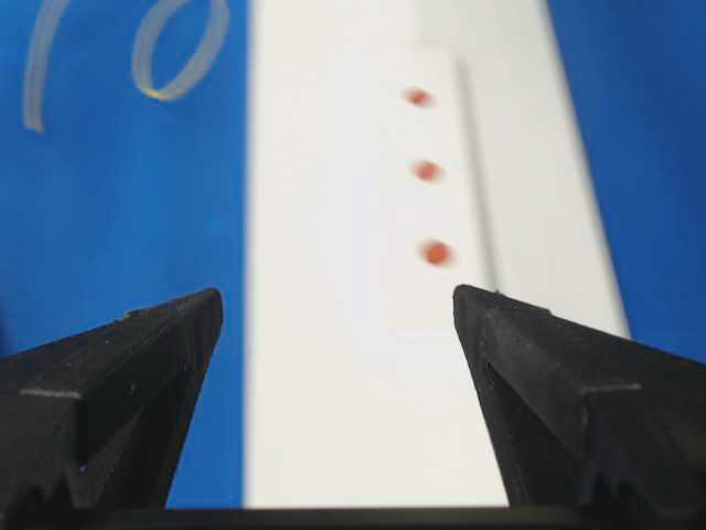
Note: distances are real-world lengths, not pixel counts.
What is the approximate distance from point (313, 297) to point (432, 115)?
0.159 m

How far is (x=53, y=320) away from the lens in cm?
40.3

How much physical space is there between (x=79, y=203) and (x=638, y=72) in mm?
393

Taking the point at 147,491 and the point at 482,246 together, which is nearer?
the point at 147,491

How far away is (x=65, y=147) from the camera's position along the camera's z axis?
1.507 ft

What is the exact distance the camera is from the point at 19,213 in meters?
0.435

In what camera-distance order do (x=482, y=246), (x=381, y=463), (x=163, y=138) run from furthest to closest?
(x=163, y=138) > (x=482, y=246) > (x=381, y=463)

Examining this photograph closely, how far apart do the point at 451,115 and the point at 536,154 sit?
62 millimetres

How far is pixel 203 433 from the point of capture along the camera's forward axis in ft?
1.256

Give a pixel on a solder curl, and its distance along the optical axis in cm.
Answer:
(167, 95), 48.3 cm

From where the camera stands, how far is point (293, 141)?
46.9 cm

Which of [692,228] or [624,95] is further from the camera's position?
[624,95]

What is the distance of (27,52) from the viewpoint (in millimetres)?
496

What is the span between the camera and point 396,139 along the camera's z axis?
473 millimetres

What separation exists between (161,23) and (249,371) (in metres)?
0.273

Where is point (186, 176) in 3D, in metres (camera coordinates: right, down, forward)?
(-0.102, -0.063, 0.454)

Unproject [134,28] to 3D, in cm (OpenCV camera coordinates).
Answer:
(-15.3, -17.6, 51.1)

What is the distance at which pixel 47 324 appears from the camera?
0.402 meters
